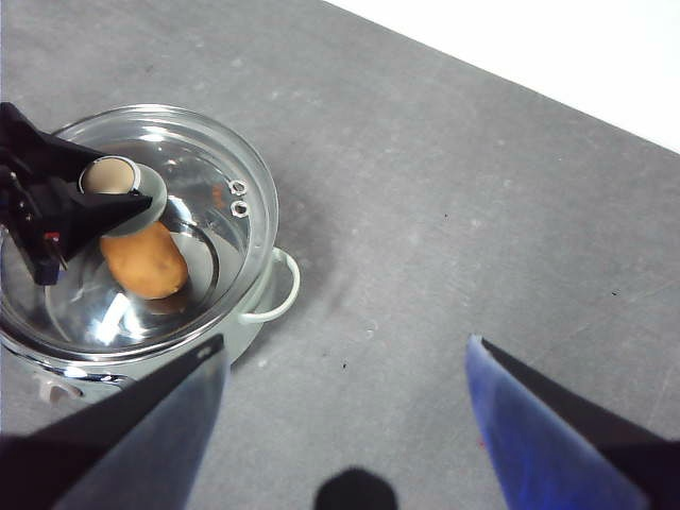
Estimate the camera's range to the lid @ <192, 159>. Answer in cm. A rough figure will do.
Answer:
45 centimeters
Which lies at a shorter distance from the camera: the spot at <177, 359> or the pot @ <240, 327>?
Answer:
The spot at <177, 359>
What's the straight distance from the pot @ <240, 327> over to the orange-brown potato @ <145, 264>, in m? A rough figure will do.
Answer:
0.10 meters
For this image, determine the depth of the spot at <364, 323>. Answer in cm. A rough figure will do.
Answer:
53 centimeters
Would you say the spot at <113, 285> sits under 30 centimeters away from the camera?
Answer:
No
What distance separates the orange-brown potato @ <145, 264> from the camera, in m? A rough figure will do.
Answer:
0.42 meters
